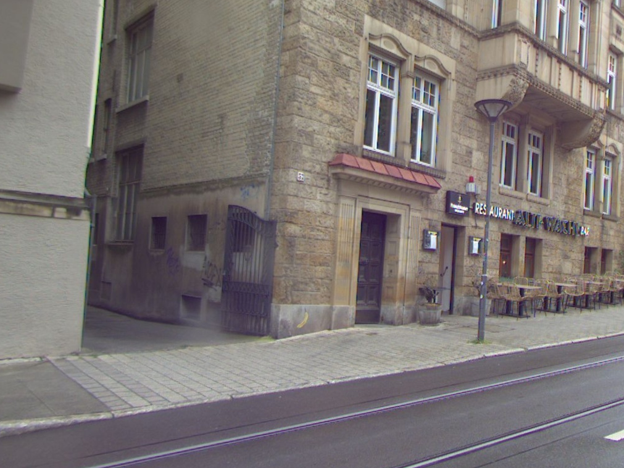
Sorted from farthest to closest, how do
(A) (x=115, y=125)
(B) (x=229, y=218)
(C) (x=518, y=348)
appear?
1. (A) (x=115, y=125)
2. (B) (x=229, y=218)
3. (C) (x=518, y=348)

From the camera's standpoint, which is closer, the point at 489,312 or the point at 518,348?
the point at 518,348

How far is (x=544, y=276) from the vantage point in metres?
15.0

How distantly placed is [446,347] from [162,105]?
30.8 ft

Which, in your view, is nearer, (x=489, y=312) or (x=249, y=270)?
(x=249, y=270)

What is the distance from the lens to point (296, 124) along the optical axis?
1104 centimetres

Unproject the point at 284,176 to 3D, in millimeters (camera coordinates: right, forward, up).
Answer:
(-460, 10871, 971)

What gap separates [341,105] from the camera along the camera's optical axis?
11.7m

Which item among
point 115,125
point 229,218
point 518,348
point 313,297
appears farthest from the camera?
point 115,125

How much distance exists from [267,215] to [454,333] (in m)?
4.07

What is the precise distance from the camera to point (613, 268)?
19010 mm

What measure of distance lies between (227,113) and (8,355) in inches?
249

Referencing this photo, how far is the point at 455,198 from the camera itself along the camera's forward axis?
45.8 ft

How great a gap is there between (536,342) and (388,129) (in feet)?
17.5

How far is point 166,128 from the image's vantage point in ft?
49.7

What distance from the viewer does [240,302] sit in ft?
37.5

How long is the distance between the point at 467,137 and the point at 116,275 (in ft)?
32.2

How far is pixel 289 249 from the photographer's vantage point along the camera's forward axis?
35.8 ft

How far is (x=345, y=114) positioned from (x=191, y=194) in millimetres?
3961

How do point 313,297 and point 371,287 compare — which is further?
point 371,287

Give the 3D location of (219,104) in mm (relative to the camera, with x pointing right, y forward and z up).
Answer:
(-1895, 13004, 2580)

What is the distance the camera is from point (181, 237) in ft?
45.4

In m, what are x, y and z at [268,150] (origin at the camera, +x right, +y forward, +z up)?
(-0.76, 11.24, 1.46)
